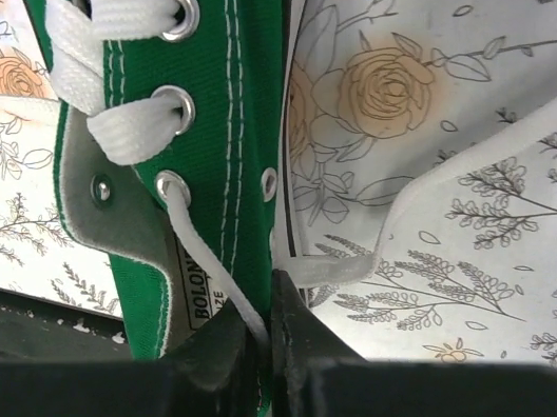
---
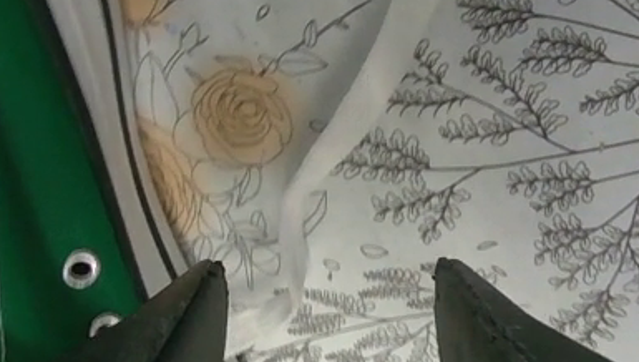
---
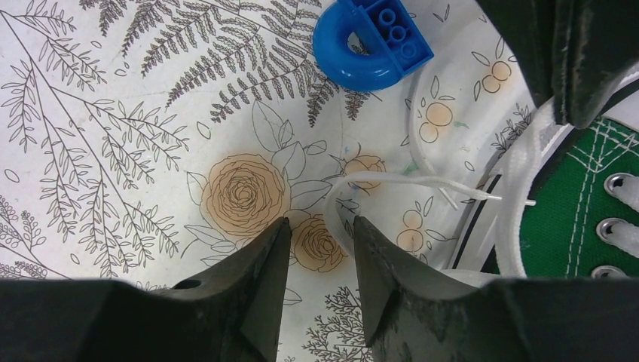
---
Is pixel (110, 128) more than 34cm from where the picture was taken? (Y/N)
N

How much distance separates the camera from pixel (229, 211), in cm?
15.2cm

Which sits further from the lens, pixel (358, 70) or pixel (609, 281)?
pixel (358, 70)

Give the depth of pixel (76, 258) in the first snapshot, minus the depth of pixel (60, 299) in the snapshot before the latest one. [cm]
6.1cm

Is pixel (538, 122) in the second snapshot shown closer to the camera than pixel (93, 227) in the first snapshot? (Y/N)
N

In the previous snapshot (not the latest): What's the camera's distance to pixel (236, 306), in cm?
21.1cm

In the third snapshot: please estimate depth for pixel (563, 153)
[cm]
12.7cm

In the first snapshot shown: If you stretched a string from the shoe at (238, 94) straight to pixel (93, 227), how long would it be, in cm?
4.3cm

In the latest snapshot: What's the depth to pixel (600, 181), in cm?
12.0cm

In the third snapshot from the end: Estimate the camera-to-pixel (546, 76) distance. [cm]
11.7cm

